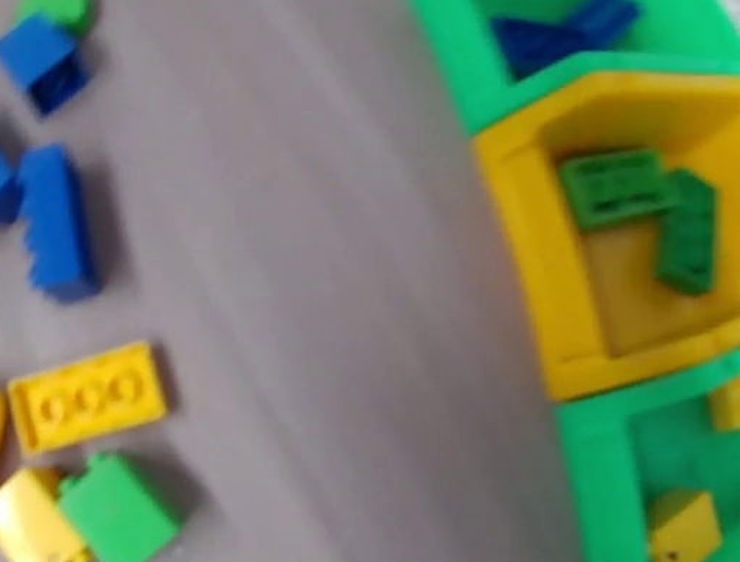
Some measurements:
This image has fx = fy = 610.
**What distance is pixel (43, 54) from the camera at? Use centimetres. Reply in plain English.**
From where the picture was taken, pixel (43, 54) is about 23.6 centimetres away.

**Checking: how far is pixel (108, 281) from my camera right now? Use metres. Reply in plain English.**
The camera is separated from pixel (108, 281) by 0.247 metres.

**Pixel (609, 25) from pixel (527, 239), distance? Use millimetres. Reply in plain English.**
As the crow flies, pixel (609, 25) to pixel (527, 239) is 173 millimetres.

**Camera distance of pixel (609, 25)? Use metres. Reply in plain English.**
The distance from the camera to pixel (609, 25) is 0.315 metres.

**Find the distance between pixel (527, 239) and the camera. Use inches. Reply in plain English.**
The camera is separated from pixel (527, 239) by 9.7 inches.

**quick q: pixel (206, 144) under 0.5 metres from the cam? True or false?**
true

